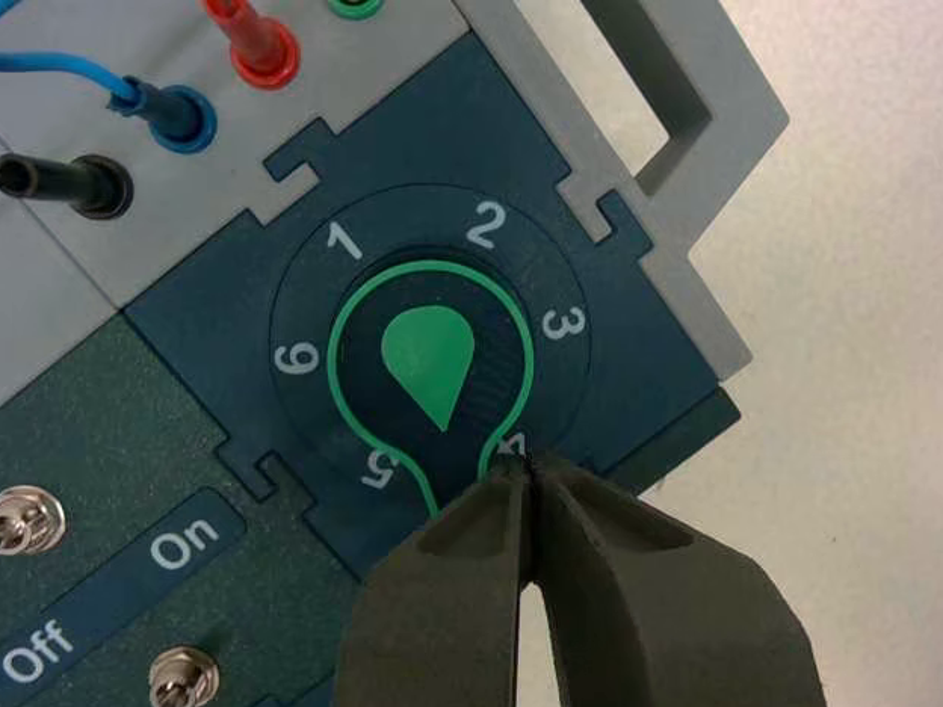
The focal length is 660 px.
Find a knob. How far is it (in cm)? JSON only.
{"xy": [432, 379], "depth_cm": 13.1}
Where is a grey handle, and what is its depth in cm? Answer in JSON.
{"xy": [691, 121], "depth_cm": 15.6}
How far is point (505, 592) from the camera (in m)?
0.08
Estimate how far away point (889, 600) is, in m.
0.27
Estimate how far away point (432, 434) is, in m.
0.14
